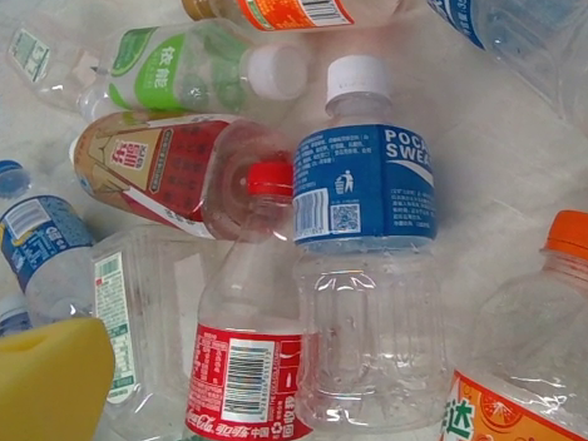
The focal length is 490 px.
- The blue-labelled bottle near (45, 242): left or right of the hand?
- Left, as far as I can tell.
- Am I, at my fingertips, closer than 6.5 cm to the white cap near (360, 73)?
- no
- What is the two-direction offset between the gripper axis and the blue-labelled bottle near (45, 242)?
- You'd move 8.4 in left and 5.2 in down.
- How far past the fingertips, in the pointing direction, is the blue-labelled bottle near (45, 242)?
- Around 8.3 in to go.
